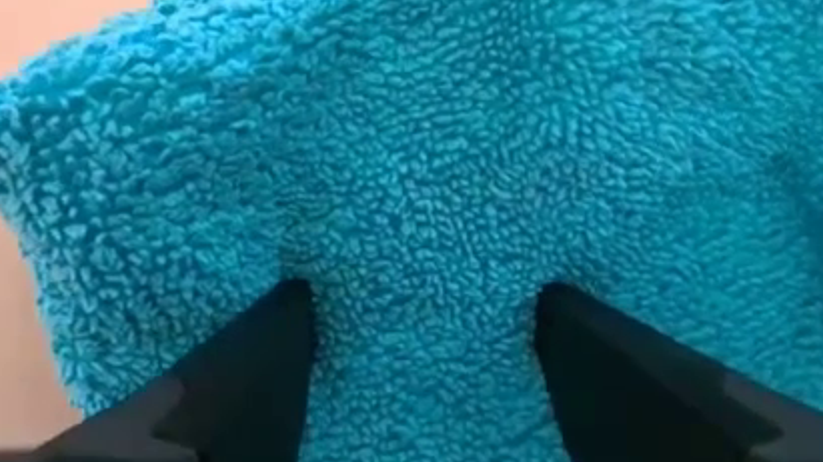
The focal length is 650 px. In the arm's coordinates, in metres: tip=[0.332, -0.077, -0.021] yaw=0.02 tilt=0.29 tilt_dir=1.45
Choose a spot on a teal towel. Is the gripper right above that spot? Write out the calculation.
Teal towel: at (613, 69)
Where the gripper would land: (434, 321)
Offset right in the image ≈ 0.027 m
Offset up in the image ≈ 0.040 m
Image right, in the arm's axes = (cos(yaw), sin(yaw)) = (cos(0.02), sin(0.02)) = (1.000, 0.020)
Image up, in the arm's axes = (-sin(yaw), cos(yaw)) = (-0.020, 1.000)
Move = offset right × image right + offset up × image up = 0.027 × (1.000, 0.020) + 0.040 × (-0.020, 1.000) = (0.026, 0.041) m
New position = tip + move = (0.332, -0.077) + (0.026, 0.041) = (0.358, -0.036) m
Length of the move = √(0.026² + 0.041²) = 0.049 m
Lined up (within 0.02 m)? 0.049 ≥ 0.02, so no
